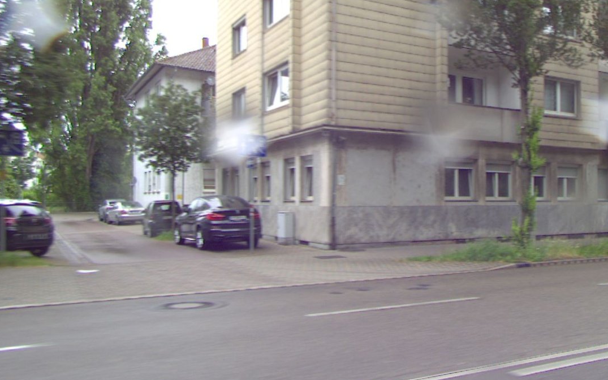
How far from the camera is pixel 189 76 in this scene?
3805cm

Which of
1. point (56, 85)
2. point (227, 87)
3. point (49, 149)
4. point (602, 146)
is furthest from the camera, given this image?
point (49, 149)

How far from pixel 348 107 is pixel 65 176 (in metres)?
46.1

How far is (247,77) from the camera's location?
22355mm

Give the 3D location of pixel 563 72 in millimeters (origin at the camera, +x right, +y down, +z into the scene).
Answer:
(9925, -4295, 20573)

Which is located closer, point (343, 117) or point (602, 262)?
point (602, 262)

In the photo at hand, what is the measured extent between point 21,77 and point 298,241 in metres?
8.97

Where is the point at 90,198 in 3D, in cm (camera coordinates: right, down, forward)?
(-2086, 83, 5657)

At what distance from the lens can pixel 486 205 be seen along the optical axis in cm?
1917

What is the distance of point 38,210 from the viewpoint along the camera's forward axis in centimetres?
1357

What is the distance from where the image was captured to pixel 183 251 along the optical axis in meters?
15.7

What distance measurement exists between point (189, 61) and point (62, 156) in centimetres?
2588

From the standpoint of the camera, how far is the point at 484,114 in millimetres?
18920

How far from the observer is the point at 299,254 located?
47.4 feet

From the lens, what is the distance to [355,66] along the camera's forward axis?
16.9m

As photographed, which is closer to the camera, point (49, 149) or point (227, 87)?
point (227, 87)

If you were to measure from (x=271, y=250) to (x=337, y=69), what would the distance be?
553 cm

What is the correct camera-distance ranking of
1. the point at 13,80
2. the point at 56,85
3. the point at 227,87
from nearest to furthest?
1. the point at 13,80
2. the point at 56,85
3. the point at 227,87

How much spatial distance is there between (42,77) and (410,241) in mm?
11055

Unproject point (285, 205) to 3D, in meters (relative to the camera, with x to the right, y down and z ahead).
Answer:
(-0.58, 0.50, 18.96)

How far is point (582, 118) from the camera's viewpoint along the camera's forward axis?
20985 millimetres

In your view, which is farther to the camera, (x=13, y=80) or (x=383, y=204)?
(x=383, y=204)

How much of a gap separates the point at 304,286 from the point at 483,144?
38.4ft
